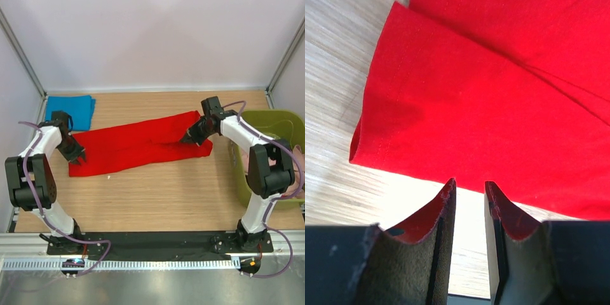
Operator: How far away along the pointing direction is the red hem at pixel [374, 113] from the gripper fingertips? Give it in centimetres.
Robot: 3.0 centimetres
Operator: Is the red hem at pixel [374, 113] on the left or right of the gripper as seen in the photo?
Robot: left
